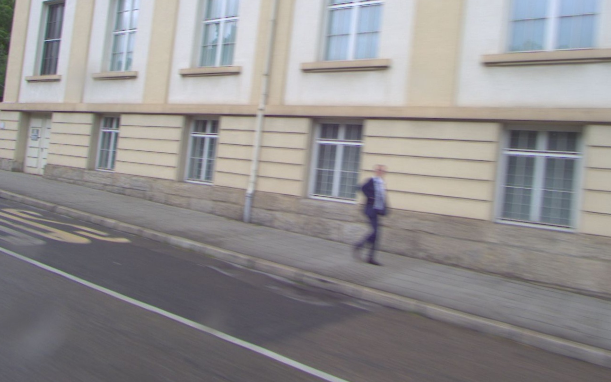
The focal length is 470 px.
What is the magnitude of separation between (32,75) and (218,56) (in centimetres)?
994

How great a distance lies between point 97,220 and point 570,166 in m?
9.80

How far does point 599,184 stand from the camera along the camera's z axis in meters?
8.41

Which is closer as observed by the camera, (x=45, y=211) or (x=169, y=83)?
(x=45, y=211)

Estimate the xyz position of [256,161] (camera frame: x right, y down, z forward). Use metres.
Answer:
(-1.31, -0.76, 12.39)

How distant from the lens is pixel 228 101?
43.7 ft

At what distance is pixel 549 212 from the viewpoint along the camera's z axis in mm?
9213

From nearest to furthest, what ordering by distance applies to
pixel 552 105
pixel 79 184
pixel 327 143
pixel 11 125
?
pixel 552 105
pixel 327 143
pixel 79 184
pixel 11 125

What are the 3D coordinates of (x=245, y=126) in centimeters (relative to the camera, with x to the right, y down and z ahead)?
(-164, -171, 1278)

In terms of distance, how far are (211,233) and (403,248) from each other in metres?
4.16

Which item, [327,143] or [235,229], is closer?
[235,229]

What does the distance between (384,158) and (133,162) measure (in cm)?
872

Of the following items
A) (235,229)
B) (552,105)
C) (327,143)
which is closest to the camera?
(552,105)

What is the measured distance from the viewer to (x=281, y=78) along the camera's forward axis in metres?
12.3

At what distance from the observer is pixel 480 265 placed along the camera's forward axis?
9.34 metres

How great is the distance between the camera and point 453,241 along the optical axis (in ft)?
31.6

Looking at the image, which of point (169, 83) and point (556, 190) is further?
point (169, 83)

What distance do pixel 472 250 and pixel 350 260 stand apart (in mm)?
2541

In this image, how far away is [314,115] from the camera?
37.9 feet

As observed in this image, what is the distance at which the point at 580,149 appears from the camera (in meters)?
9.00

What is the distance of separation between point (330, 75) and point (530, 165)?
501 centimetres

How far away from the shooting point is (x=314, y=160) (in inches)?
471

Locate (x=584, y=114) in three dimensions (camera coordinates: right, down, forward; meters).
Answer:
(5.13, -1.35, 8.53)
